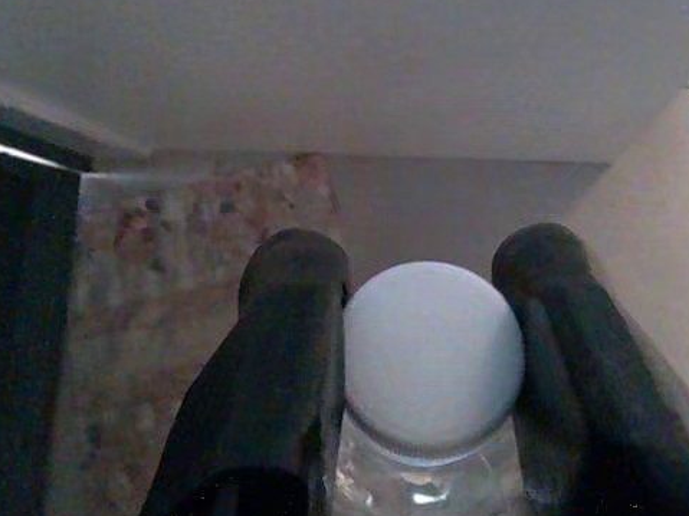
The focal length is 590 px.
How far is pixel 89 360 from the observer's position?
77.3 cm

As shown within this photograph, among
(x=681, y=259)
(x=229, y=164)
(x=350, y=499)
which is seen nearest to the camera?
(x=350, y=499)

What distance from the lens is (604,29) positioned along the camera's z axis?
30.9cm

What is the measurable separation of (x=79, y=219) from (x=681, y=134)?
745 mm

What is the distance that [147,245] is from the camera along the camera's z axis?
762mm

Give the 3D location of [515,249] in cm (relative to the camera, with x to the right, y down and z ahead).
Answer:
(2.7, -0.1, 9.1)

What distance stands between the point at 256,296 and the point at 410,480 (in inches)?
1.52

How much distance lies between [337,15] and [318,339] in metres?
0.291

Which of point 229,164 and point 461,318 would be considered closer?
point 461,318

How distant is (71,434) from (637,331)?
2.737 ft

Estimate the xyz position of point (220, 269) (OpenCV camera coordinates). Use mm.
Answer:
(-153, 14, 733)

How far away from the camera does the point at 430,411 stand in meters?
0.078

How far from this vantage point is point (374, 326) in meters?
0.084

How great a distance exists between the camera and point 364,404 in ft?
0.263

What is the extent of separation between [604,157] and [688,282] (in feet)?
0.517

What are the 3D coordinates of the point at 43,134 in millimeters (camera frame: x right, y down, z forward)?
(-348, -144, 688)

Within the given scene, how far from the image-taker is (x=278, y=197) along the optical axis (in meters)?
0.719

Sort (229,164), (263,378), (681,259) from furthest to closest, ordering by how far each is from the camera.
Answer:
(229,164)
(681,259)
(263,378)

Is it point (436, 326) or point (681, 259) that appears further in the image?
point (681, 259)

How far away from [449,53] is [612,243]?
349 millimetres

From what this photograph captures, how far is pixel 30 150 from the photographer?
0.708 m

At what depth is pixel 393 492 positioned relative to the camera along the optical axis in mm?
95

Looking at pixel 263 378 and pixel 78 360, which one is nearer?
pixel 263 378
